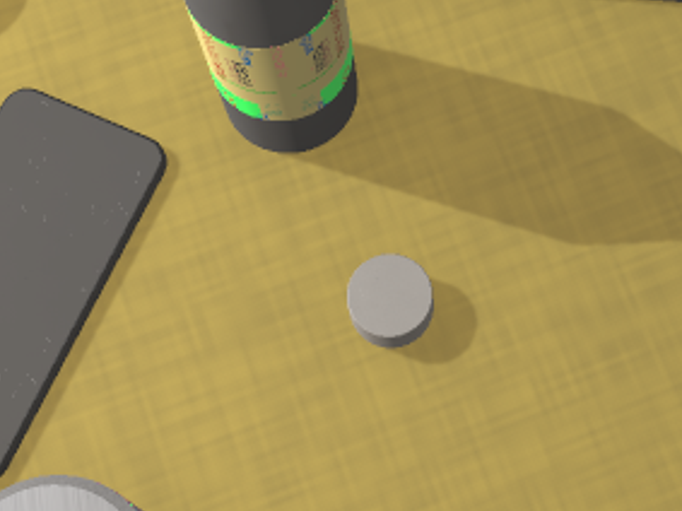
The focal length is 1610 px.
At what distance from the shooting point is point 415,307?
2.191 ft

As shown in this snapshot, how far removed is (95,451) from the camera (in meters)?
0.68

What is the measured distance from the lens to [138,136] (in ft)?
2.33

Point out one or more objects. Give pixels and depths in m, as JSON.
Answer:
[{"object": "phone", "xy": [1, 285], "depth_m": 0.696}]

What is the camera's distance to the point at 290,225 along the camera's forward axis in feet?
2.31

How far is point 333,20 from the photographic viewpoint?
0.62 meters
